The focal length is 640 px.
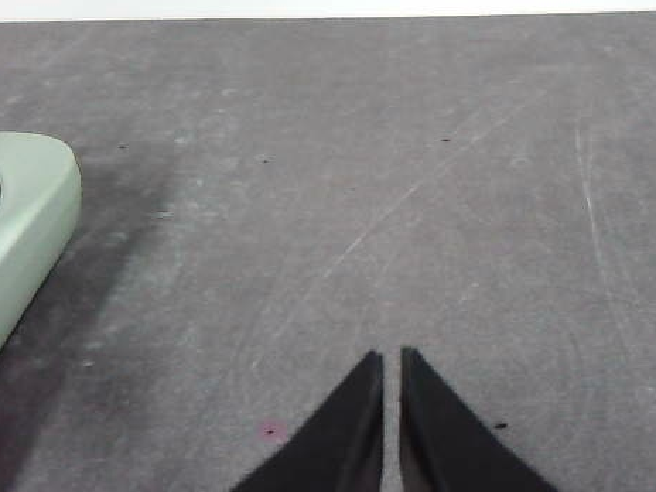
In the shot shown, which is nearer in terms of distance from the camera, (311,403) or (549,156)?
(311,403)

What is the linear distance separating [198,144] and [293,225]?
0.408ft

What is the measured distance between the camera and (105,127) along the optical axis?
475mm

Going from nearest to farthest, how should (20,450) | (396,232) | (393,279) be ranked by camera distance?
(20,450) < (393,279) < (396,232)

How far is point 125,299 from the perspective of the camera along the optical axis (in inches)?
12.64

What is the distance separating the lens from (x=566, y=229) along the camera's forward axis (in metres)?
0.346

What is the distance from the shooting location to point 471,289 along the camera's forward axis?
0.311 m

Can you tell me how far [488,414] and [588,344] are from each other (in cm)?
6.3

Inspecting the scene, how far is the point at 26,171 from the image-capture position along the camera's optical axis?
1.035 feet

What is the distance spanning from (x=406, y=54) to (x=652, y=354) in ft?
1.273

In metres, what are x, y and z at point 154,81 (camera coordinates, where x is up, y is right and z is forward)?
(0.138, -0.144, 0.546)

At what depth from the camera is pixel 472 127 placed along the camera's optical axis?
45.3 cm

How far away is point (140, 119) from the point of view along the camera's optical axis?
48.7 cm

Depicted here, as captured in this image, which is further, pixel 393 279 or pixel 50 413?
pixel 393 279

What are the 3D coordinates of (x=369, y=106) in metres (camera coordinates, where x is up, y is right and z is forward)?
(0.108, 0.032, 0.491)

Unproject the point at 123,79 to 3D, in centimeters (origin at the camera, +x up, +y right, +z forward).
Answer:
(13.9, -17.0, 54.9)

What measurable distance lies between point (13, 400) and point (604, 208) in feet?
1.024

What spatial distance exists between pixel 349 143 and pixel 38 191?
20.6 cm

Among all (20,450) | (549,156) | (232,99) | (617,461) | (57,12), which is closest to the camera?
(617,461)

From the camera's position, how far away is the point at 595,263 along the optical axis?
1.052 ft

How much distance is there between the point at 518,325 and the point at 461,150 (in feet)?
0.562

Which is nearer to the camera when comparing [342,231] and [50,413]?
[50,413]

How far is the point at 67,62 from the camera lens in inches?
23.13
